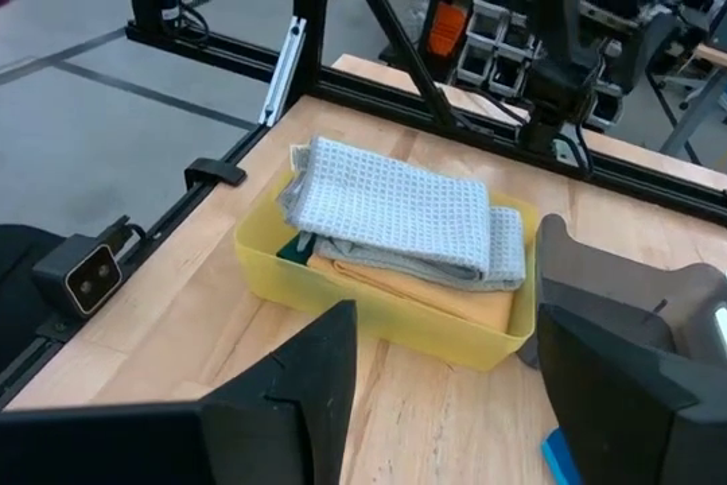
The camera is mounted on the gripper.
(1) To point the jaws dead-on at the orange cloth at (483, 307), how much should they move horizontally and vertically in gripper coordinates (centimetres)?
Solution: 5.5 centimetres right and 13.2 centimetres down
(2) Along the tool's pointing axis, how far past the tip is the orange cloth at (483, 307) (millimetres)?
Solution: 248 millimetres
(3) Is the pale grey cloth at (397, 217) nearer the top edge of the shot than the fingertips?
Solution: yes
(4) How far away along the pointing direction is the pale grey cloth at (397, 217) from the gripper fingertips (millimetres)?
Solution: 284 millimetres
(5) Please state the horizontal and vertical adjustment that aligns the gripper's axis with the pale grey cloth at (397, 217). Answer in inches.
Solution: 0.9 inches left and 2.3 inches down
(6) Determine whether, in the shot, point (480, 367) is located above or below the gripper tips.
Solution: below
